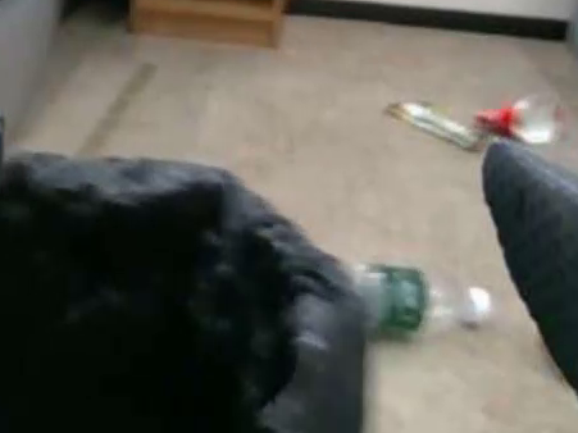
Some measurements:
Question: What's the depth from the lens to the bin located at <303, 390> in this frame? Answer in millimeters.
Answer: approximately 259 millimeters

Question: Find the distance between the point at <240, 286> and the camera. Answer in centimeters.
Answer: approximately 36.9 centimeters

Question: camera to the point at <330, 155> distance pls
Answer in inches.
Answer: approximately 46.7 inches

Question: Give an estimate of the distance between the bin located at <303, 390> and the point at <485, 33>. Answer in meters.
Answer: approximately 1.845 meters

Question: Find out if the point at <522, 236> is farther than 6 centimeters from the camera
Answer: yes

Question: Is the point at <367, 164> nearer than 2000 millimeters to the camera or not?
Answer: yes

